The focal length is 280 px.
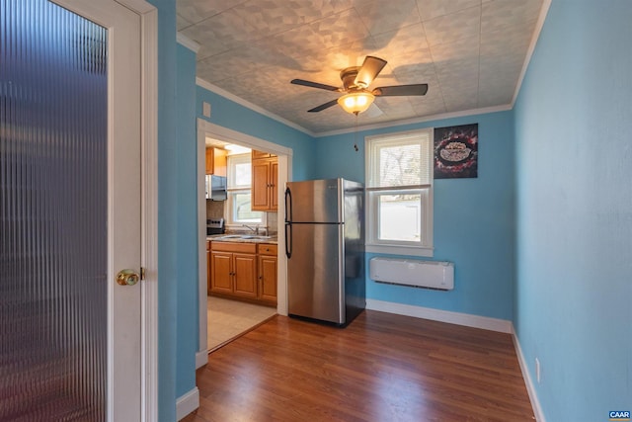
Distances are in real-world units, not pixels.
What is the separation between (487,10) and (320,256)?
8.23 feet

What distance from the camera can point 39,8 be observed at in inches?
38.2

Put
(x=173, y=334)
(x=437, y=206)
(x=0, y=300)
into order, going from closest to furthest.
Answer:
(x=0, y=300) < (x=173, y=334) < (x=437, y=206)

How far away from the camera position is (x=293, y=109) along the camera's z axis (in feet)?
10.3

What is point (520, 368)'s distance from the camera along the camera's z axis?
91.8 inches

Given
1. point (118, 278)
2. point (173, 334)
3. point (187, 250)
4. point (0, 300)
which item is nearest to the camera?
point (0, 300)

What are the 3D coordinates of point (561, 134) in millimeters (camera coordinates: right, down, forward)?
(1144, -355, 1320)

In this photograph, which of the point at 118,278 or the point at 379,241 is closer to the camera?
the point at 118,278

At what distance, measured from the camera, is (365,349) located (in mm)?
2674

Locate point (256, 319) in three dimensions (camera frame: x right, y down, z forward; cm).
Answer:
(-72, 131, 342)

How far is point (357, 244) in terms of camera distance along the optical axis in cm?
355

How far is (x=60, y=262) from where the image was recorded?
3.35ft

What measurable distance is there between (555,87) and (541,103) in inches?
12.7

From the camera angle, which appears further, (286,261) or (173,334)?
(286,261)

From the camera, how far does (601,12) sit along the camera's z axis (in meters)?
0.90

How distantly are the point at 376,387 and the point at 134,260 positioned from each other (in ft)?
6.09

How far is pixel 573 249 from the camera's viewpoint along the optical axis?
117cm

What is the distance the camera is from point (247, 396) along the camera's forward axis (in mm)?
1995

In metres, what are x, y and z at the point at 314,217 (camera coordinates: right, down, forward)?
(-0.02, 0.08, 3.27)

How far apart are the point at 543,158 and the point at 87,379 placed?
248 cm

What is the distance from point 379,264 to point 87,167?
3.08 m

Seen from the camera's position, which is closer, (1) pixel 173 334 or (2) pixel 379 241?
(1) pixel 173 334

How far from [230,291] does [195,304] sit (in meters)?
2.02
